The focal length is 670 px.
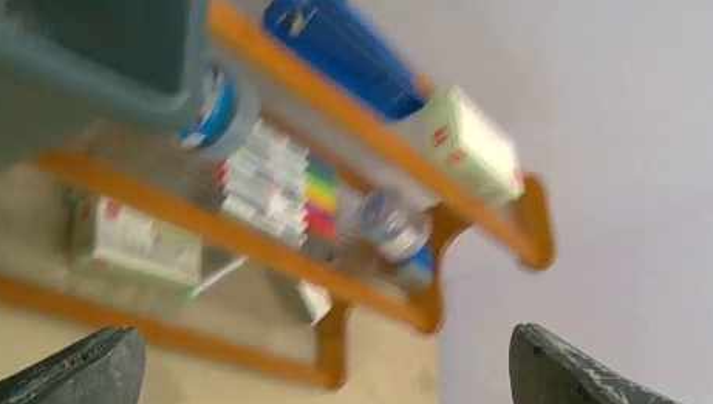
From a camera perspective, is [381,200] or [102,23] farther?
[381,200]

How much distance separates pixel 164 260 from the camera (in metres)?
0.589

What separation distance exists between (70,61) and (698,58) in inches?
24.25

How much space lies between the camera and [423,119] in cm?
53.3

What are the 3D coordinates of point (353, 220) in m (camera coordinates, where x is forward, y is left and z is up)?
(0.663, 0.003, -0.019)

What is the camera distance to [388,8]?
58.6 cm

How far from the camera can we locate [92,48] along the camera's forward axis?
0.296 metres

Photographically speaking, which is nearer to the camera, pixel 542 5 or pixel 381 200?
pixel 542 5

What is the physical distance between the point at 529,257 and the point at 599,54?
0.206 meters

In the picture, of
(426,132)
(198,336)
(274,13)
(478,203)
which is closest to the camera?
(274,13)

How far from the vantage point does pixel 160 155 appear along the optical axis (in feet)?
1.594

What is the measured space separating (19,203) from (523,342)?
519 mm

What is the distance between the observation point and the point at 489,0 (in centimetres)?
58.0

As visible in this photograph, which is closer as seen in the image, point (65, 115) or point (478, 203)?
point (65, 115)

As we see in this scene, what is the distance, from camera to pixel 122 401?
0.133 meters

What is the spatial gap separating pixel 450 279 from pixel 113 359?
1.029m

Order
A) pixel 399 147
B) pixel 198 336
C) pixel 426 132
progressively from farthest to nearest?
pixel 198 336
pixel 426 132
pixel 399 147

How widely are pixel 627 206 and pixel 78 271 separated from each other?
2.277 ft

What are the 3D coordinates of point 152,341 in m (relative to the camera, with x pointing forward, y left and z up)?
(0.600, 0.186, -0.127)

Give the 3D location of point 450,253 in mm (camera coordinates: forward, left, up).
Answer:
(1057, -150, -82)

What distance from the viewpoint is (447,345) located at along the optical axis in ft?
3.555

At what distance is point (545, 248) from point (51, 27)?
502 mm

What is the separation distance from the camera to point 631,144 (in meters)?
0.779
